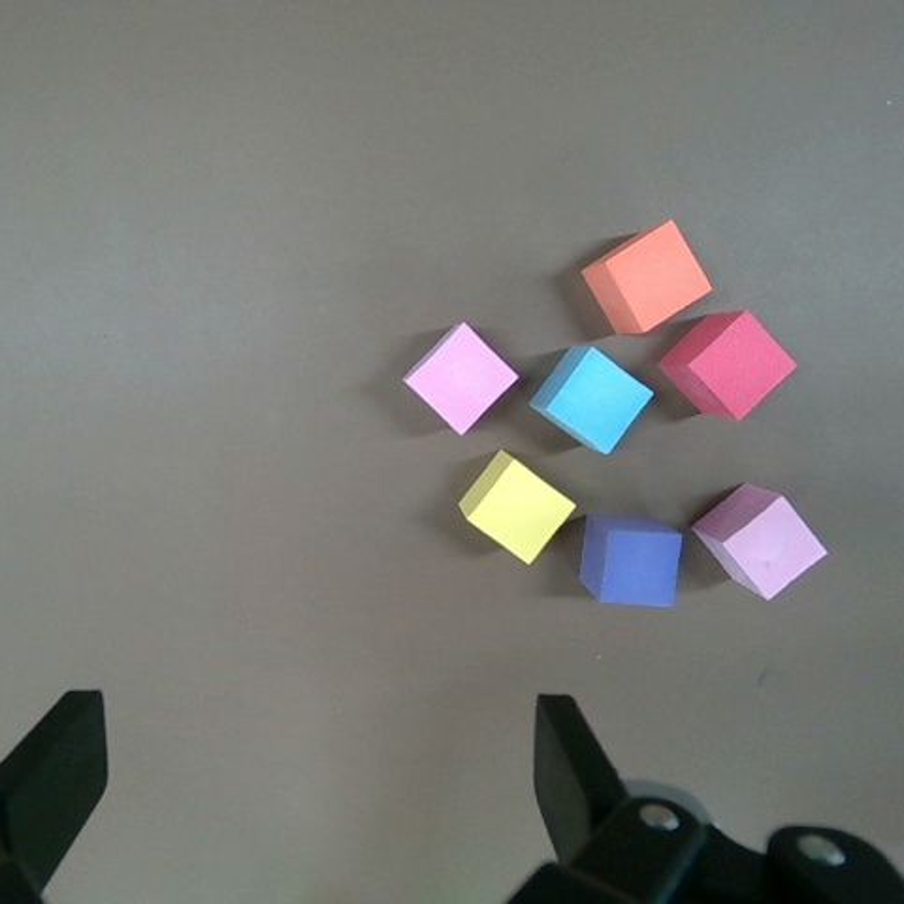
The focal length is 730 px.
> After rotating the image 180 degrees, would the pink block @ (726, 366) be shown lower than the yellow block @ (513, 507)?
Yes.
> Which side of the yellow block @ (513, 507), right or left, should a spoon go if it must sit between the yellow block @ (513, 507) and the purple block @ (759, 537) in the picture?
Right.
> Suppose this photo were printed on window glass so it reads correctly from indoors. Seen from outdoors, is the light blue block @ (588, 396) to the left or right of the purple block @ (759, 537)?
Right.
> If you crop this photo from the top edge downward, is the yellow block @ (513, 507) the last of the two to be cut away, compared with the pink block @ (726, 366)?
Yes.
